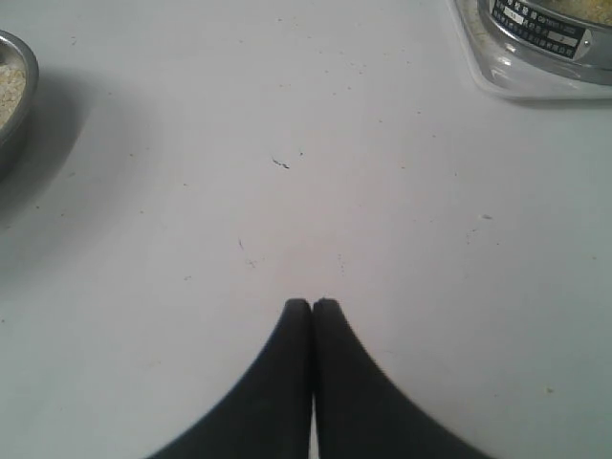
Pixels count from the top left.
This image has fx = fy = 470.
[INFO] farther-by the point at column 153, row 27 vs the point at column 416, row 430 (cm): 38
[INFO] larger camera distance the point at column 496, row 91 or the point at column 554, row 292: point at column 496, row 91
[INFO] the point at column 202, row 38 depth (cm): 43
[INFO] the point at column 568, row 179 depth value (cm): 30
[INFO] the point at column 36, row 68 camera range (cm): 33
